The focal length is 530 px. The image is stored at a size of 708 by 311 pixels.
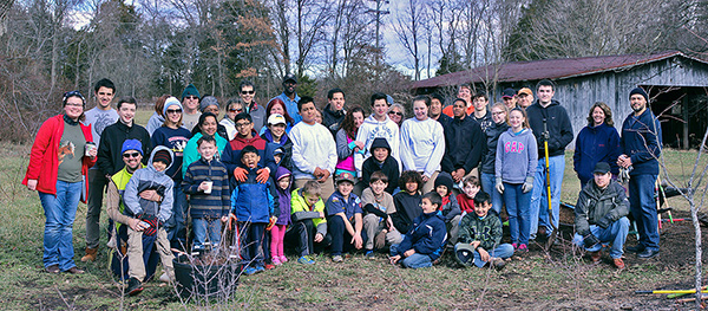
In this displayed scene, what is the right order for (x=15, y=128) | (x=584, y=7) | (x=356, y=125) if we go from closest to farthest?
(x=356, y=125) → (x=15, y=128) → (x=584, y=7)

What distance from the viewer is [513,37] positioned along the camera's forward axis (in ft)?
119

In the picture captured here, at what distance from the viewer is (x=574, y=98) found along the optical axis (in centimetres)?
2003

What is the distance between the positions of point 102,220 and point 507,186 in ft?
20.6

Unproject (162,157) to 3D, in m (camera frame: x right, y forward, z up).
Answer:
(-1.92, 5.33, -0.02)

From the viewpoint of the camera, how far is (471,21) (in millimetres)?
24938

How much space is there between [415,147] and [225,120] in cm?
257

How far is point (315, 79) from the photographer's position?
30.6 meters

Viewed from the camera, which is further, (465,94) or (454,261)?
(465,94)

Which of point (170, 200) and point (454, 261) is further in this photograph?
point (454, 261)

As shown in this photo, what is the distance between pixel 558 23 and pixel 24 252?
3092 cm

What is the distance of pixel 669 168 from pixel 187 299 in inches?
605

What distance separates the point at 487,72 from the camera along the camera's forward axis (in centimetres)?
2036

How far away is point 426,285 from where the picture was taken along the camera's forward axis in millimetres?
5461

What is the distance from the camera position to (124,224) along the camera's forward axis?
527cm

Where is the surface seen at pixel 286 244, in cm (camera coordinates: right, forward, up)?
(-88, 692, -115)

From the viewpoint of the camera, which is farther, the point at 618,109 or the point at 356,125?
the point at 618,109

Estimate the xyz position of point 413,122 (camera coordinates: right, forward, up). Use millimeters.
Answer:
(818, 7297, 454)

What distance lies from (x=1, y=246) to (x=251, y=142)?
369cm

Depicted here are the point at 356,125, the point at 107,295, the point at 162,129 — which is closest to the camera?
the point at 107,295

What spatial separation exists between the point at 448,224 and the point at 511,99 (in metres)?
2.15

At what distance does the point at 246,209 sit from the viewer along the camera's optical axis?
5918mm

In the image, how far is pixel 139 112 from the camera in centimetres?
3528
